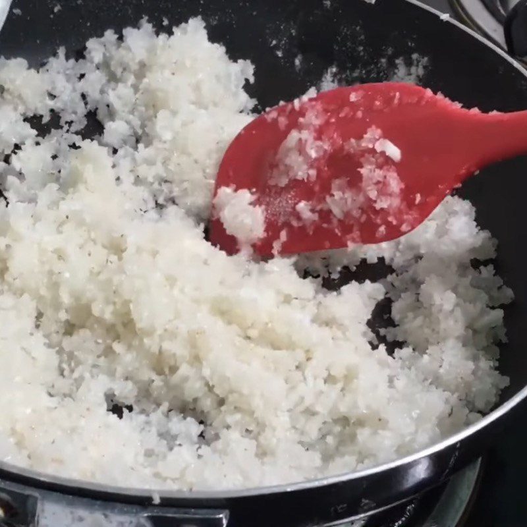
(1) Depth-wise, which is further back, the spot at pixel (522, 338) or the spot at pixel (224, 20)?
Solution: the spot at pixel (224, 20)
(2) What's the distance between the spatula head near (338, 170) and the spot at pixel (332, 435)?
Solution: 8.8 cm
(3) For this image, determine the depth of the spot at pixel (332, 435).
Solution: 29.8 cm
(4) Is the spatula head near (338, 170) more distant from the camera than 40 cm?
Solution: no
(5) Is the camera more than 40 cm away from the spot at pixel (437, 423)?
Solution: no
